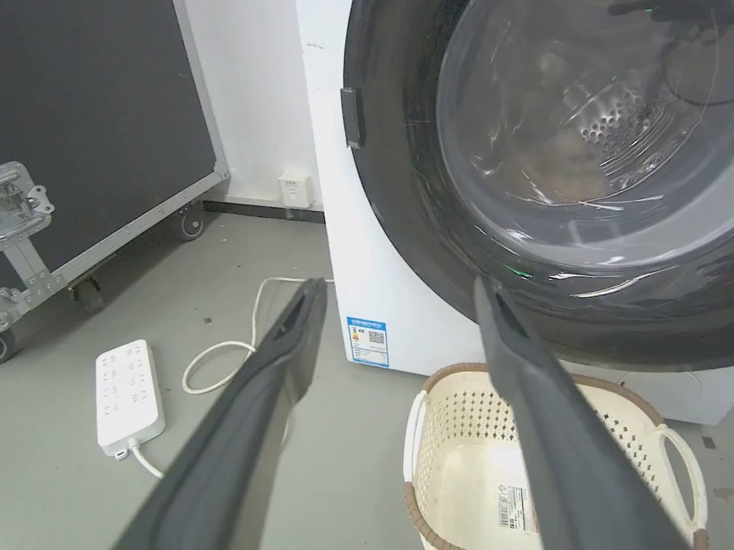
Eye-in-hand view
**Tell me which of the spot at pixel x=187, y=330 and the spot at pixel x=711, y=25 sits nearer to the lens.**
spot at pixel x=711, y=25

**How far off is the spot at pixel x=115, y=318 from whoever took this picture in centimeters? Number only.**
93.7

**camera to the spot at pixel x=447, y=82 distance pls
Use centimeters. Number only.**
39.3

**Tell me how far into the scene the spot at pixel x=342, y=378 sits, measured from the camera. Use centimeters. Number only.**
70.4

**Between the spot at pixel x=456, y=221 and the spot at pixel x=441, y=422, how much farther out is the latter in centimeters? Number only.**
10.2

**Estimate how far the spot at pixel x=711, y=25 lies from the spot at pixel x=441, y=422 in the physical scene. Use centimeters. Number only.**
55.0

